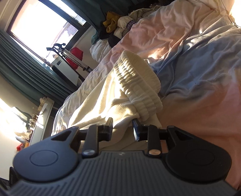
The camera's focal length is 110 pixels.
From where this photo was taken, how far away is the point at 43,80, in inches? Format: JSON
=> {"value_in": 60}
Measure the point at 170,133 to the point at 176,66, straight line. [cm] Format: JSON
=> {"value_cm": 25}
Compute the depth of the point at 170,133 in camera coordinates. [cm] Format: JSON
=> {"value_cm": 8}
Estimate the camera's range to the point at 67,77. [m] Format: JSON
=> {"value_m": 0.98}
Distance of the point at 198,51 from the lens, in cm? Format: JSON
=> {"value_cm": 24}
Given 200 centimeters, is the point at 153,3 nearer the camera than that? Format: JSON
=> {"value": true}
